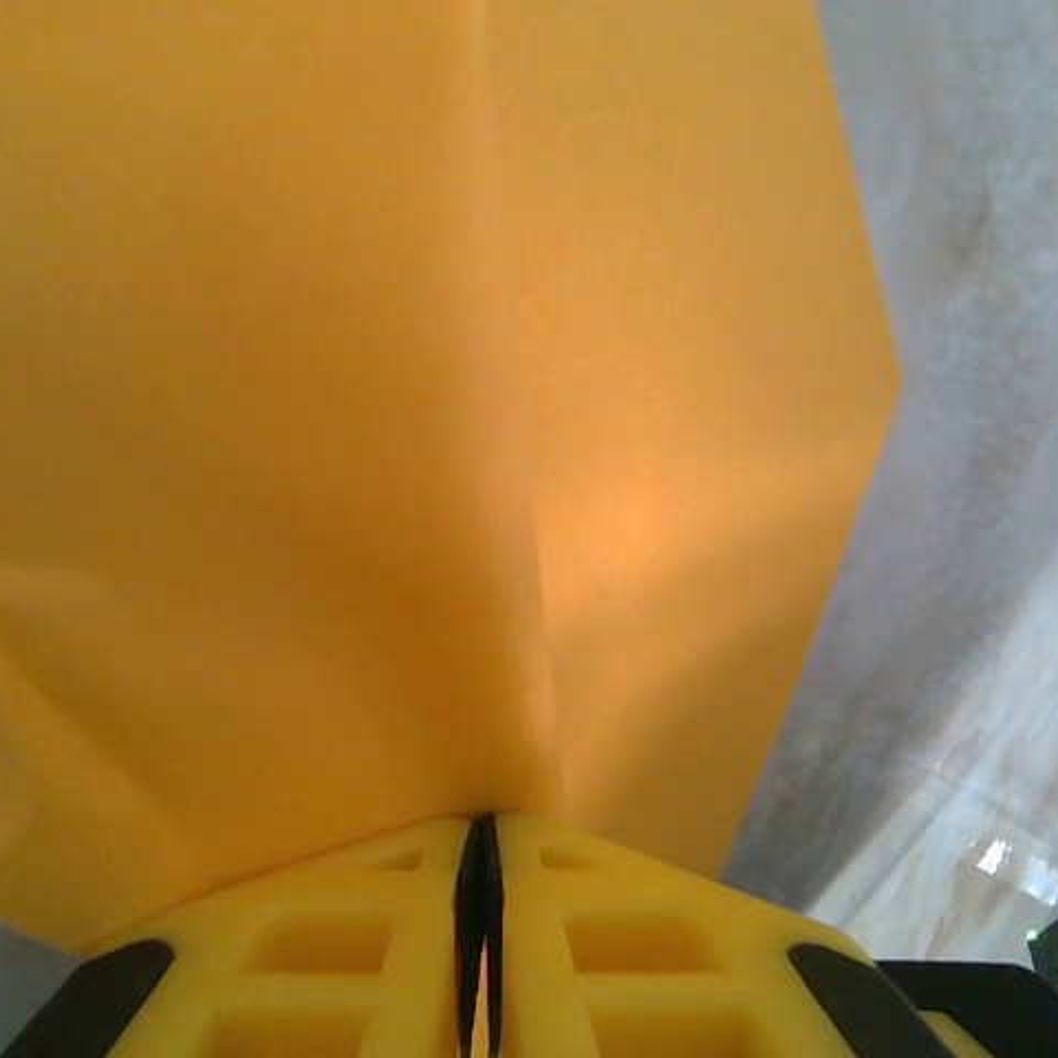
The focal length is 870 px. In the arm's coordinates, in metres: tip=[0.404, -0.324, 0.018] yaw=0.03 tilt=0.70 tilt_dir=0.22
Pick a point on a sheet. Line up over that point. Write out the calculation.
Sheet: at (331, 397)
Going straight down, the gripper lands at: (465, 843)
Error right in the picture: about -0.014 m
Error up in the picture: about 0.050 m
Picture right, in the arm's axes = (cos(yaw), sin(yaw)) = (cos(0.03), sin(0.03)) = (1.000, 0.030)
Picture up, in the arm's axes = (-sin(yaw), cos(yaw)) = (-0.030, 1.000)
Move = error right * picture right + error up * picture up = -0.014 * (1.000, 0.030) + 0.050 * (-0.030, 1.000) = (-0.015, 0.050) m
Target = tip + move = (0.404, -0.324) + (-0.015, 0.050) = (0.389, -0.274) m
Length of the move = sqrt((-0.015)^2 + 0.050^2) = 0.052 m
Lined up to begin with (within 0.02 m)? 0.052 >= 0.02, so no
